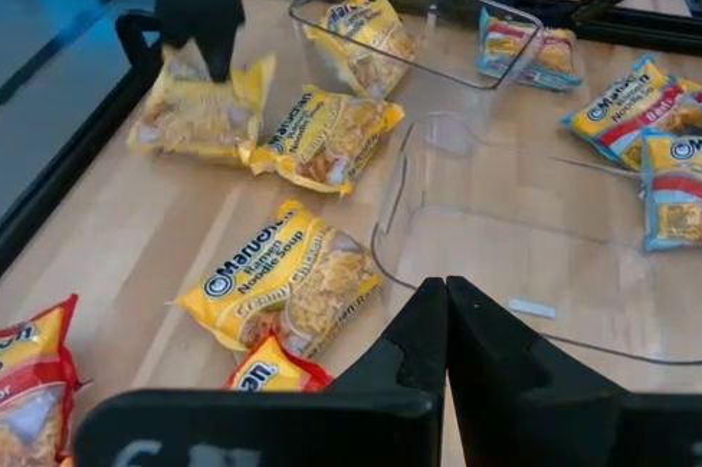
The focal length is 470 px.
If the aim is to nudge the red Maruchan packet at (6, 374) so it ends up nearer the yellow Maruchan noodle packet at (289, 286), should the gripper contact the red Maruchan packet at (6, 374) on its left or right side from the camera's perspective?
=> left
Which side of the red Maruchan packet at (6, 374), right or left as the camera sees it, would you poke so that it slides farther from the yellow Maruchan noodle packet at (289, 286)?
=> right
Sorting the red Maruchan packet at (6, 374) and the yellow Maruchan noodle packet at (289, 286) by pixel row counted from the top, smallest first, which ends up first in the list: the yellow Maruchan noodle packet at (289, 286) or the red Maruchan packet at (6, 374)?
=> the yellow Maruchan noodle packet
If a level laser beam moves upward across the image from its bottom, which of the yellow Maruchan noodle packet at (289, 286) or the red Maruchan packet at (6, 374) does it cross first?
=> the red Maruchan packet
